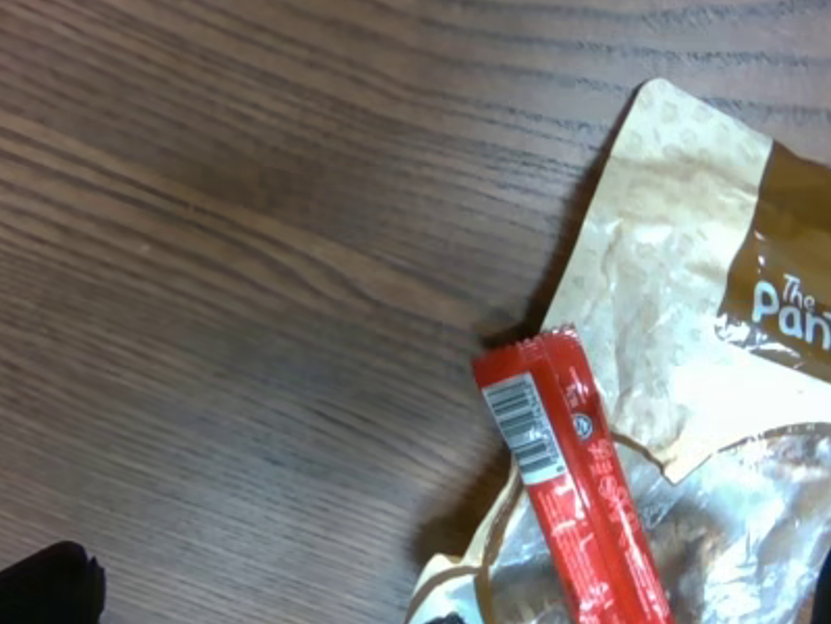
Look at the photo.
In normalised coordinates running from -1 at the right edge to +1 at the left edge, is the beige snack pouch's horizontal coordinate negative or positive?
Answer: Negative.
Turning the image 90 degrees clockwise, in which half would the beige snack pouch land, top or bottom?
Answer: Bottom.
